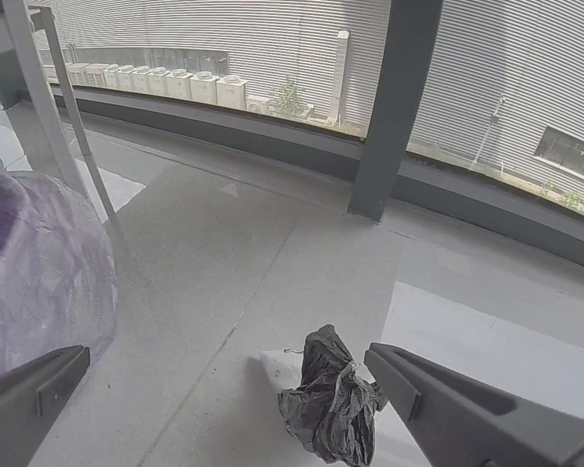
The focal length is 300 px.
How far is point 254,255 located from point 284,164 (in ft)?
0.796

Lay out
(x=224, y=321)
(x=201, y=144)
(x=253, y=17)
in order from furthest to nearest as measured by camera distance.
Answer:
1. (x=201, y=144)
2. (x=253, y=17)
3. (x=224, y=321)

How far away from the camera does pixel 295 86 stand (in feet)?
1.855

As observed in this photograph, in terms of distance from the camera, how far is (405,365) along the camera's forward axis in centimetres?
8.6

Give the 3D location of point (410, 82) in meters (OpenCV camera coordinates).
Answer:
(0.162, -0.188, 0.356)

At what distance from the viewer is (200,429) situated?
281 millimetres

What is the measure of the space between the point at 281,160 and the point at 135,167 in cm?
32.6

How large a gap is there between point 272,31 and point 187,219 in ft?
1.309

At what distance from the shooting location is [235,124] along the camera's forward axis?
0.620 m

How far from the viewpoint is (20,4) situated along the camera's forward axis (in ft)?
0.546

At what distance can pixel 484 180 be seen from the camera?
52.4 centimetres

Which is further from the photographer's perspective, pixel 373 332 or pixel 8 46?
pixel 373 332

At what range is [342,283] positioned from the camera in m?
0.445

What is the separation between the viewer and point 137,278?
1.365 feet

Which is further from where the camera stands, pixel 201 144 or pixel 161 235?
pixel 201 144

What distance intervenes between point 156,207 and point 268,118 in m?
0.312

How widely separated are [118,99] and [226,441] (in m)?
0.889

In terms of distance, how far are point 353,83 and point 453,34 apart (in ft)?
0.639

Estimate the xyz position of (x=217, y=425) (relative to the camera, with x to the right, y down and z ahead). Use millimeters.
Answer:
(-71, 209, 288)

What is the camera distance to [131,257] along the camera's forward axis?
43.9 centimetres

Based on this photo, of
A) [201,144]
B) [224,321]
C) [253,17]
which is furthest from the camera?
[201,144]

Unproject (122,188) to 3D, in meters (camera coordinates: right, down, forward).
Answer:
(-0.343, -0.089, 0.538)

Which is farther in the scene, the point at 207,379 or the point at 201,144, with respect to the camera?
the point at 201,144
